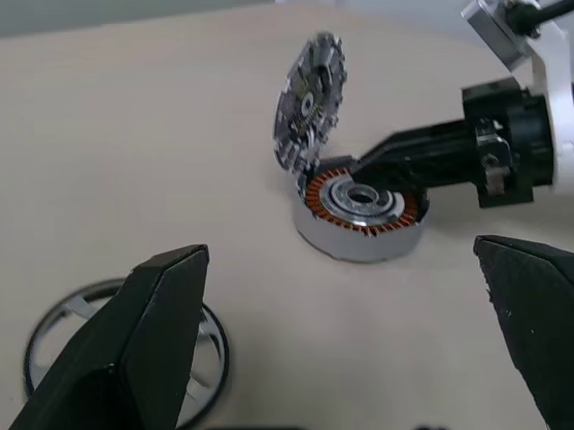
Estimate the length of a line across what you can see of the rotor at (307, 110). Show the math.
Actual size ≈ 8.4 cm
Opposite edges: (284, 170), (336, 37)
Size in pixels = sqrt((336 - 284)^2 + (170 - 37)^2) = 143 px
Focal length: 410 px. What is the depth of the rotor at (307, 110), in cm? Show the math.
Depth = focal length * actual size / size in pixels = 410 * 8.4 / 143 = 24.1 cm
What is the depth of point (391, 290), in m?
0.226
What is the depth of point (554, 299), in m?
0.073
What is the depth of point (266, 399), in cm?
16.9
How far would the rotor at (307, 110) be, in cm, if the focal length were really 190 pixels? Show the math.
Depth = focal length * actual size / size in pixels = 190 * 8.4 / 143 = 11.2 cm
